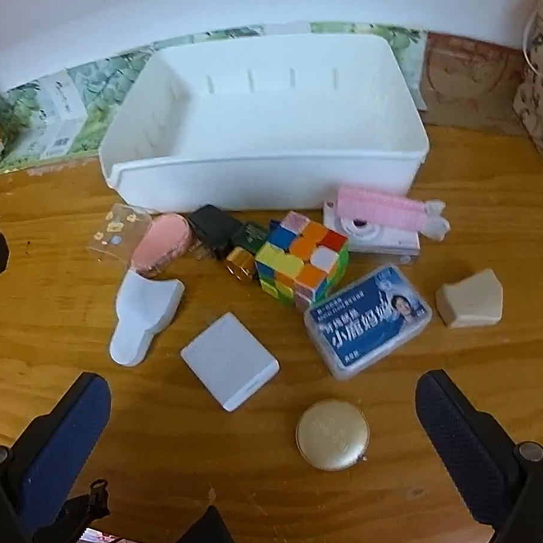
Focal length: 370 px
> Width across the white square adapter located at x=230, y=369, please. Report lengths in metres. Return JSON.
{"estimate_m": 0.054}
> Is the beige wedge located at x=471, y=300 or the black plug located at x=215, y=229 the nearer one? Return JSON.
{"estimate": "beige wedge"}
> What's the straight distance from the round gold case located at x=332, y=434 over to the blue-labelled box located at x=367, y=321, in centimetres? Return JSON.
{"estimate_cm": 8.9}
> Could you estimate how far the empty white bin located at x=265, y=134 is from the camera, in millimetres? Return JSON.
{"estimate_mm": 440}
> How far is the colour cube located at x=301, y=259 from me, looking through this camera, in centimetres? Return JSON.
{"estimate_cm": 27.9}
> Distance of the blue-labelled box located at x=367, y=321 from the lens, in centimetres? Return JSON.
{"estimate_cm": 26.9}
